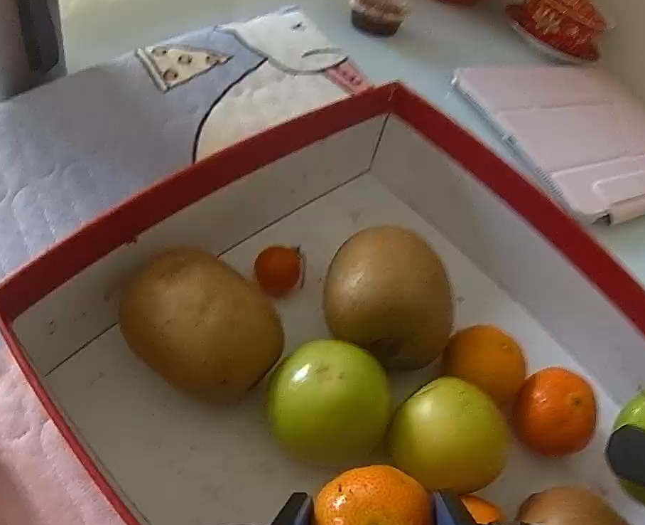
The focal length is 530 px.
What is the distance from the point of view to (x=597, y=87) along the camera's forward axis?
49.1 centimetres

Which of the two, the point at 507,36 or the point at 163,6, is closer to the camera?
the point at 163,6

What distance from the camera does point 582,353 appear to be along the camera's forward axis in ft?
0.835

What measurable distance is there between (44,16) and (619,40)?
57.8 cm

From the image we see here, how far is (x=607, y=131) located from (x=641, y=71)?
0.541ft

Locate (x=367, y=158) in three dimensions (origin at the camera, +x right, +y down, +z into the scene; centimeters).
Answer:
(2.5, -6.0, 30.2)

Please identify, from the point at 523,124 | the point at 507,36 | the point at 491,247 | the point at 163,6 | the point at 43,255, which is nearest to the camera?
the point at 43,255

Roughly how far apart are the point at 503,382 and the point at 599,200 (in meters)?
0.229

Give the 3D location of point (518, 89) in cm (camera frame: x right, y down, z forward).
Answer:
(17.1, -16.3, 44.2)

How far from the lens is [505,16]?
57.5cm

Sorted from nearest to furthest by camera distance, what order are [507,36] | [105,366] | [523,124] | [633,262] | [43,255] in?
[43,255], [105,366], [633,262], [523,124], [507,36]

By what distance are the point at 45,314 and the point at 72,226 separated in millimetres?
84

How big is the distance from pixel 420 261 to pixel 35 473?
0.604 feet

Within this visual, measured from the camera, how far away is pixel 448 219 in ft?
0.940

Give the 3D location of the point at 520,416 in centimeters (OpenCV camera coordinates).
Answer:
(8.8, 6.7, 21.7)

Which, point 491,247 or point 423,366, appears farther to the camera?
point 491,247

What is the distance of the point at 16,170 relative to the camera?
0.893 feet

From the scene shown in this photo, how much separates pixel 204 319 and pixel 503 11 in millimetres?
588

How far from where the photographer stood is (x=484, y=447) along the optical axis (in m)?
0.184

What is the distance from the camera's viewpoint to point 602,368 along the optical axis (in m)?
0.248

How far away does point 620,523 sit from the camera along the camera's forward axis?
0.167 m

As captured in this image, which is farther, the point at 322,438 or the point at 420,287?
the point at 420,287

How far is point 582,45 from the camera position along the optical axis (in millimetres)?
502
